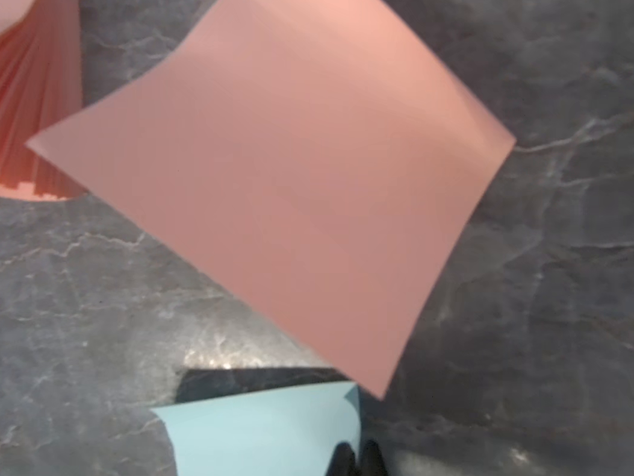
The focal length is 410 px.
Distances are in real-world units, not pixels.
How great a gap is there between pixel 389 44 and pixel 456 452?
9.4 cm

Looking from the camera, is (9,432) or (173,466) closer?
(173,466)

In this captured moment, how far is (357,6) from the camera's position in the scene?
0.298 ft

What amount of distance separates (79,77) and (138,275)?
2.15 inches

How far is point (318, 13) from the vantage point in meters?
0.095

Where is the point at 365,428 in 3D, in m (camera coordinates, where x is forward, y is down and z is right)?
(0.109, 0.048, 0.013)

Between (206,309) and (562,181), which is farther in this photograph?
(206,309)

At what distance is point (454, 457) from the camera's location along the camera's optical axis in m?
0.101

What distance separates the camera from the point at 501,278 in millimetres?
90

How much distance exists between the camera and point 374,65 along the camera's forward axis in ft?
0.301

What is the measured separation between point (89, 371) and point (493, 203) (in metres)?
0.134

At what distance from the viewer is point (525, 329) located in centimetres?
9.0

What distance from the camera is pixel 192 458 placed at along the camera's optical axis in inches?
5.12

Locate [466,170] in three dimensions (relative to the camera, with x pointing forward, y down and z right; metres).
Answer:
(0.089, -0.014, 0.034)

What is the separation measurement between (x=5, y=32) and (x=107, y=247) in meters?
0.056

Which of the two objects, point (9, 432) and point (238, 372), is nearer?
point (238, 372)

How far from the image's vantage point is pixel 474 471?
10.0 cm

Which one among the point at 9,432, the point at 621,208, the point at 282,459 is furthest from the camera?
the point at 9,432

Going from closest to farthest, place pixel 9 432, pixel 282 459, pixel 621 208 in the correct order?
pixel 621 208, pixel 282 459, pixel 9 432

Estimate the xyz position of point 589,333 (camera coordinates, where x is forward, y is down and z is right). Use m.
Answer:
(0.086, 0.020, 0.061)

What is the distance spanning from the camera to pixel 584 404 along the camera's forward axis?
0.088 meters

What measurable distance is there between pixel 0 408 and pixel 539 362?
0.183m

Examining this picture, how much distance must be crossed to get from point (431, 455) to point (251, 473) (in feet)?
0.178
